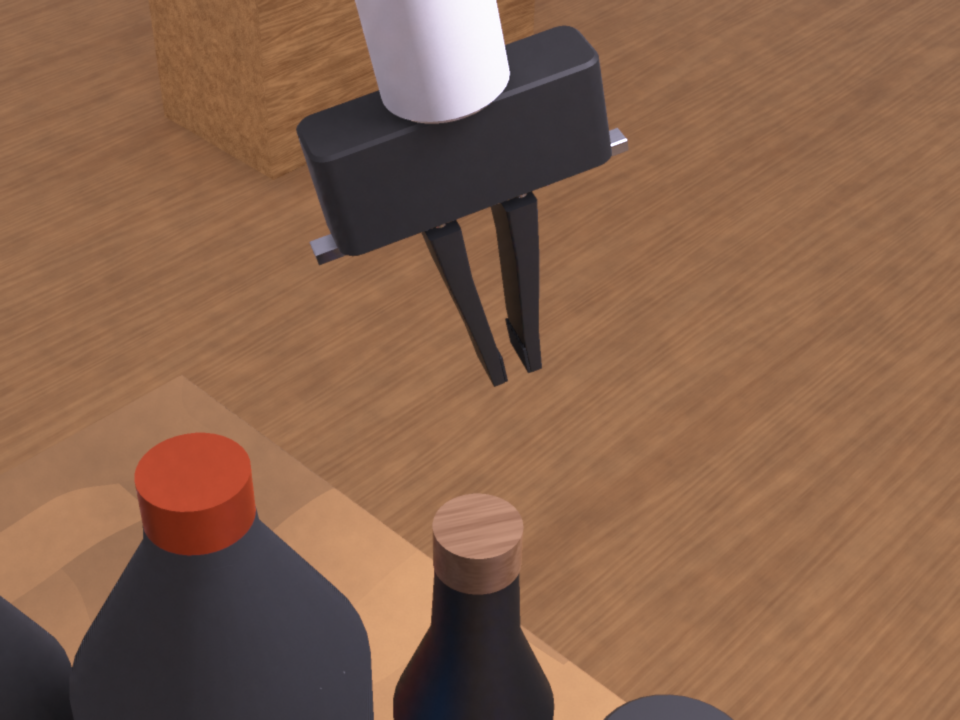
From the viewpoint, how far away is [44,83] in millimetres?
2804

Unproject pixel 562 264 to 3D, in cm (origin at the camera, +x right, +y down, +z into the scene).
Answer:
(13.7, -15.9, 234.9)

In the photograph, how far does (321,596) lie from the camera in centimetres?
40.7

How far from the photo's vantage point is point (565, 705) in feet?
2.276

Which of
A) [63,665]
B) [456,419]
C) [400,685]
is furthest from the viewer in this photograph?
[456,419]

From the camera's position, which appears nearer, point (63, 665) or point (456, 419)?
point (63, 665)

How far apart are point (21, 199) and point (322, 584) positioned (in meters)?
2.221

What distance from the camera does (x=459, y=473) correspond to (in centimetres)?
195.4

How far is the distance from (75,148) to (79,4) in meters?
0.623

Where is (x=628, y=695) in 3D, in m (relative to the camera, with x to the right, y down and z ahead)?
(0.175, 0.395, 1.664)

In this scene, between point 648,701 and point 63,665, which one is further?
point 648,701

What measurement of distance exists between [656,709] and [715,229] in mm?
1949

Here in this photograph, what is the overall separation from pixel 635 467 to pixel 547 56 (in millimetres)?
1477

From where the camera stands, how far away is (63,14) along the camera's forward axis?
119.90 inches

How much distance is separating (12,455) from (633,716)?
1.582 m

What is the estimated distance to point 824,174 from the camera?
2588 mm

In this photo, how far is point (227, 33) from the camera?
7.950ft

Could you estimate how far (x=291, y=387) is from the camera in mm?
2090

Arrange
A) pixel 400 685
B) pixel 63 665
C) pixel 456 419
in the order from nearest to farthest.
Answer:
1. pixel 63 665
2. pixel 400 685
3. pixel 456 419

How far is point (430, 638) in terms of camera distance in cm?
49.8

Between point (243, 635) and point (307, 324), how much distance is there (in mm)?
1847

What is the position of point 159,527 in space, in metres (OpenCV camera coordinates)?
(-0.082, 0.043, 0.363)

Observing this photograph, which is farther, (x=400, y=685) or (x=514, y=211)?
(x=514, y=211)
